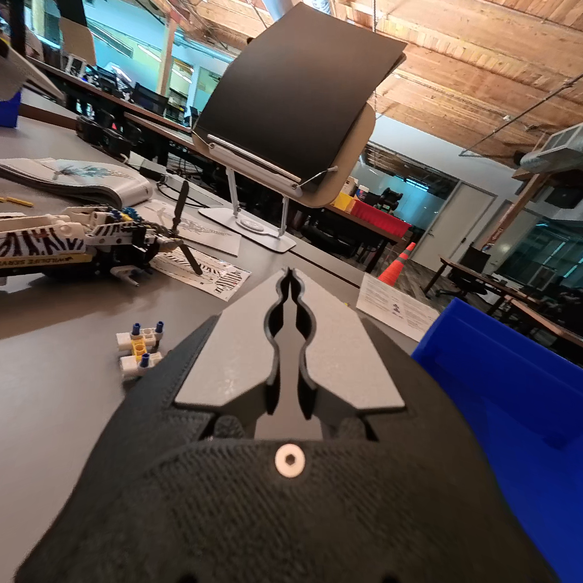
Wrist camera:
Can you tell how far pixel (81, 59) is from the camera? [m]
2.050m

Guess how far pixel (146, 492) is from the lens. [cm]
4.5cm

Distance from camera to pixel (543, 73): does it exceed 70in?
yes

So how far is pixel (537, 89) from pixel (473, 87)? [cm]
88.8cm

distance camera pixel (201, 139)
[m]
0.496m

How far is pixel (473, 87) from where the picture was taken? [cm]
411.6cm

